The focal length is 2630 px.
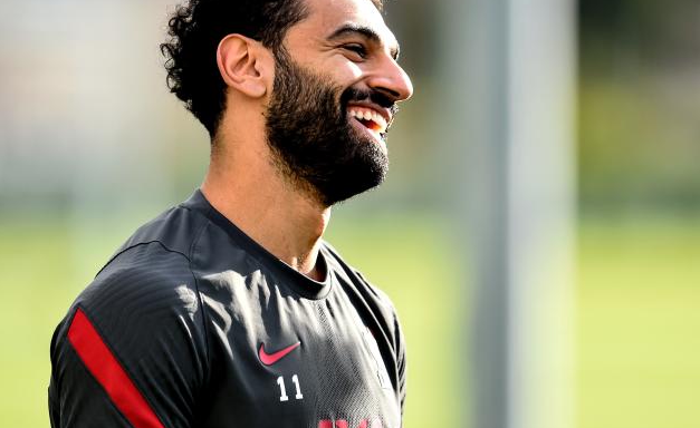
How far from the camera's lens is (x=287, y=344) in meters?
4.31

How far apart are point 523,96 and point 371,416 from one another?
693 cm

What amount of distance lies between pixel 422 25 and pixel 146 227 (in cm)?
6256

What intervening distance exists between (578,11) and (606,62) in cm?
254

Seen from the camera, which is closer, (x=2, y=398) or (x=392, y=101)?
(x=392, y=101)

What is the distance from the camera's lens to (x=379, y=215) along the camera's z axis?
3083 inches

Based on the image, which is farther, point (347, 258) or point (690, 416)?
point (347, 258)

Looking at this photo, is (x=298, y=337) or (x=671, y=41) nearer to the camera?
(x=298, y=337)

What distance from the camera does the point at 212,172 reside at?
15.4ft

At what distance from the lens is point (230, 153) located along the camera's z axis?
469 centimetres

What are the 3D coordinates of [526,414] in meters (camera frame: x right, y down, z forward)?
(0.76, 0.86, 11.32)

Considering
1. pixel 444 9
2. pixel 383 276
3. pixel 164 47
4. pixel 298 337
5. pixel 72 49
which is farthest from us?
pixel 72 49

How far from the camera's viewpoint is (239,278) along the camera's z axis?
4.34m

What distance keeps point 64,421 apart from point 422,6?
188ft

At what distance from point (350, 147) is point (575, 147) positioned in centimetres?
5283

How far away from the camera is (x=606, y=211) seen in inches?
2906

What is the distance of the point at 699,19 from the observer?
67729 millimetres

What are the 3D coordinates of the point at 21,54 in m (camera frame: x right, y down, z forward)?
(-8.32, -4.06, 66.75)

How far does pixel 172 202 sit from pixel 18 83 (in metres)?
7.20

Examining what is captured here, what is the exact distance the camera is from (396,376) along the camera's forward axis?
16.1ft

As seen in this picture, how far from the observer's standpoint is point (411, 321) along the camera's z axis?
128 ft

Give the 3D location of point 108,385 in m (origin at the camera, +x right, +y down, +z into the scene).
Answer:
(-0.36, 0.26, 3.99)

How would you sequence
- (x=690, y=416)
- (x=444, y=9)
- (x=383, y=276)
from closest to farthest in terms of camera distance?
1. (x=444, y=9)
2. (x=690, y=416)
3. (x=383, y=276)
